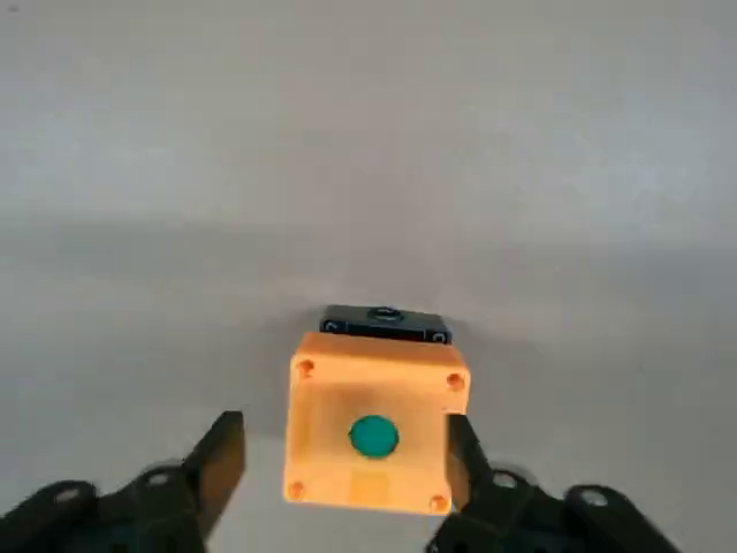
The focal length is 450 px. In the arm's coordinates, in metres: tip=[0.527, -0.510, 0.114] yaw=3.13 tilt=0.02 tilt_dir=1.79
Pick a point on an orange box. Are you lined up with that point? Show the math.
Orange box: at (347, 379)
Spot straight below the gripper: (352, 387)
Offset right in the image ~ -0.002 m
Offset up in the image ~ 0.003 m
Image right, in the arm's axes = (cos(yaw), sin(yaw)) = (cos(3.13), sin(3.13)) = (-1.000, 0.012)
Image up, in the arm's axes = (-sin(yaw), cos(yaw)) = (-0.012, -1.000)
Move = offset right * image right + offset up * image up = -0.002 * (-1.000, 0.012) + 0.003 * (-0.012, -1.000) = (0.002, -0.003) m
Target = tip + move = (0.527, -0.510) + (0.002, -0.003) = (0.529, -0.513) m
Length of the move = sqrt(0.002**2 + (-0.003)**2) = 0.004 m
Lined up (within 0.02 m)? 0.004 < 0.02, so yes
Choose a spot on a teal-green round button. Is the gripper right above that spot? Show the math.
Teal-green round button: at (374, 434)
Spot straight below the gripper: (352, 387)
Offset right in the image ~ 0.010 m
Offset up in the image ~ -0.022 m
Image right, in the arm's axes = (cos(yaw), sin(yaw)) = (cos(3.13), sin(3.13)) = (-1.000, 0.012)
Image up, in the arm's axes = (-sin(yaw), cos(yaw)) = (-0.012, -1.000)
Move = offset right * image right + offset up * image up = 0.010 * (-1.000, 0.012) + (-0.022) * (-0.012, -1.000) = (-0.010, 0.022) m
Target = tip + move = (0.527, -0.510) + (-0.010, 0.022) = (0.517, -0.488) m
Length of the move = sqrt((-0.010)**2 + 0.022**2) = 0.024 m
Lined up (within 0.02 m)? 0.024 >= 0.02, so no
